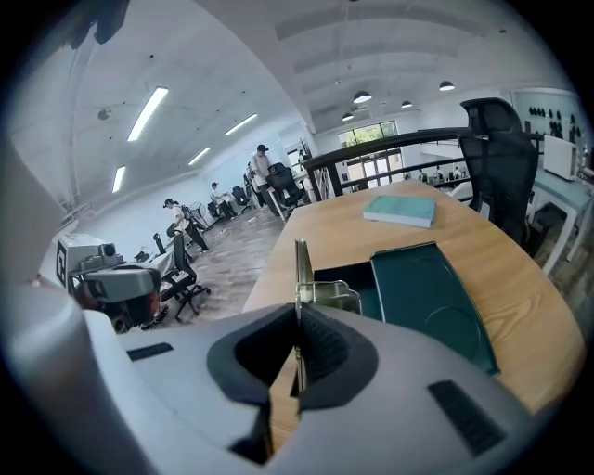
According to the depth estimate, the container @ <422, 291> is 0.16 meters from the camera.
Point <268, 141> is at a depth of 4.39 meters.
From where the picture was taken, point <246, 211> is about 5.51 meters away.
